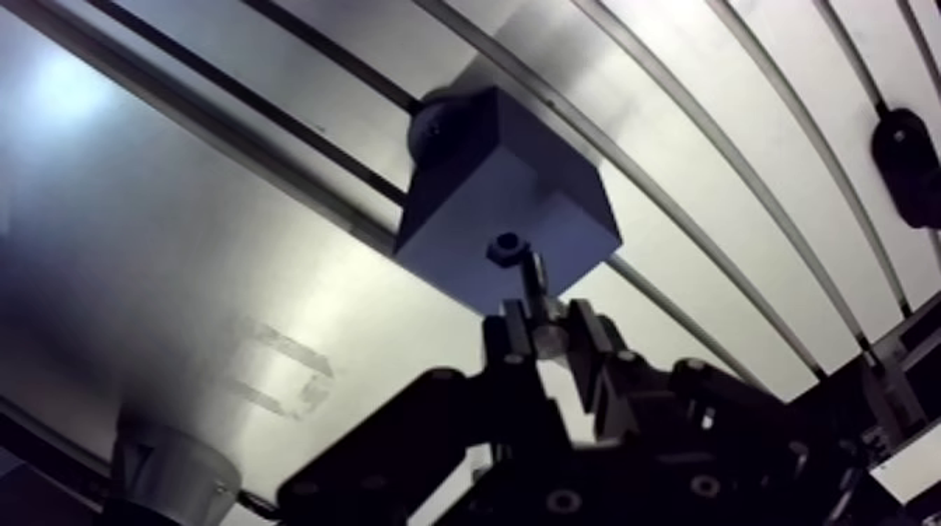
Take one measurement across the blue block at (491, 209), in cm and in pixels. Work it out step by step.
Actual size ≈ 11.0 cm
Opposite edges: (409, 140), (576, 281)
Size in pixels = √((576 − 409)² + (281 − 140)²) = 219 px
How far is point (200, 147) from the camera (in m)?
0.274
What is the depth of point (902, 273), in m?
0.313
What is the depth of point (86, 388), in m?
0.444
